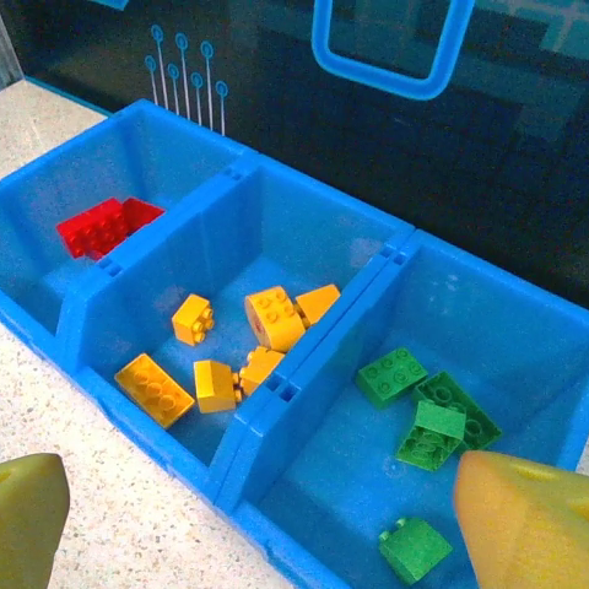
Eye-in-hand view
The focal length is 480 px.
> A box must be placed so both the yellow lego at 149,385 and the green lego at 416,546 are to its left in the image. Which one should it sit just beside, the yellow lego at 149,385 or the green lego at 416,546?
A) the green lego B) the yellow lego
A
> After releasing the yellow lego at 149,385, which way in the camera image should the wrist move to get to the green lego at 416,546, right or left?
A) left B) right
B
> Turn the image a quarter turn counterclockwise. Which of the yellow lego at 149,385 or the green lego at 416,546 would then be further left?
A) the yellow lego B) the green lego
A
